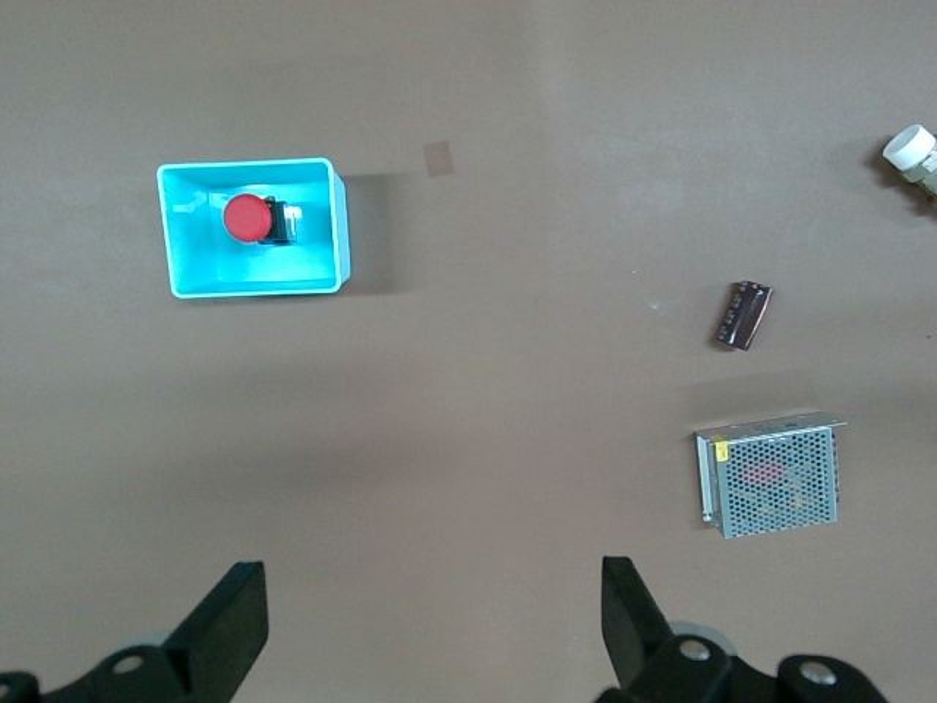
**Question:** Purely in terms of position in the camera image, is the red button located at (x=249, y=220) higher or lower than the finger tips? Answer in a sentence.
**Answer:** The red button located at (x=249, y=220) is higher in the camera image.

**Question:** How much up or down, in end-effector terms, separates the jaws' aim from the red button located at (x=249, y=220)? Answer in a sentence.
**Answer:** To line the gripper up with the red button located at (x=249, y=220) in its own frame, it must move 0.147 metres up.

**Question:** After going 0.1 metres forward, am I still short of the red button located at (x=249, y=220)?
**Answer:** yes

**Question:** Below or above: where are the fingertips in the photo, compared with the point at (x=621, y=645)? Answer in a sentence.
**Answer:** The fingertips appear above the point at (x=621, y=645) in the photo.

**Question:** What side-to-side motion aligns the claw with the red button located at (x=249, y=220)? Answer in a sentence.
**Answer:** Measured sideways from the fingers, the position of the red button located at (x=249, y=220) is 0.170 metres left.

